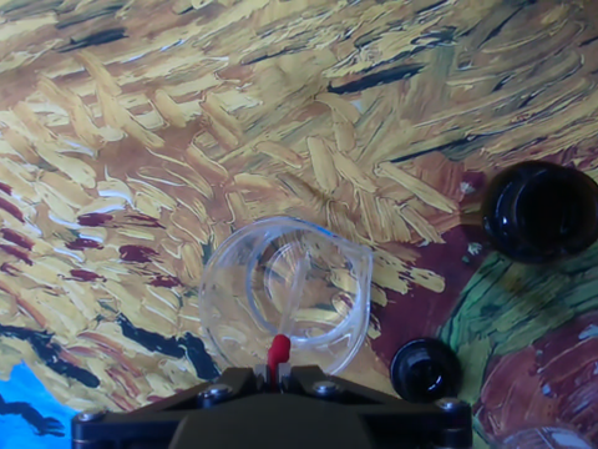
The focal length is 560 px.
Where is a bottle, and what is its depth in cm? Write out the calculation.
Position in the image: (543, 211)
Endpoints: (531, 263), (556, 164)
Apparent span = sqrt((556 - 531)**2 + (263 - 164)**2) = 102 px
Real span ~ 5.1 cm
Depth = focal length * real span / apparent span = 560 * 5.1 / 102 = 28.0 cm
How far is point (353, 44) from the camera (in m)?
0.38
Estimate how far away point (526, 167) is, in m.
0.28
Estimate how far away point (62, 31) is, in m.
0.40
